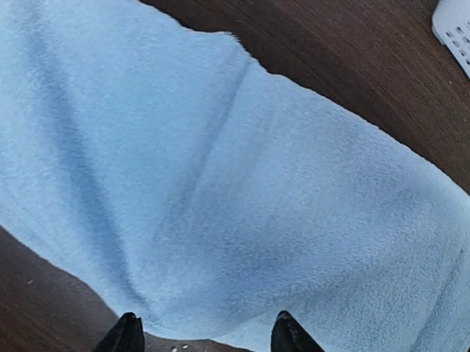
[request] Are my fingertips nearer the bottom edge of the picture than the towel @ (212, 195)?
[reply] yes
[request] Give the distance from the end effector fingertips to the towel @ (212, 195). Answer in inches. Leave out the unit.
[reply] 3.2
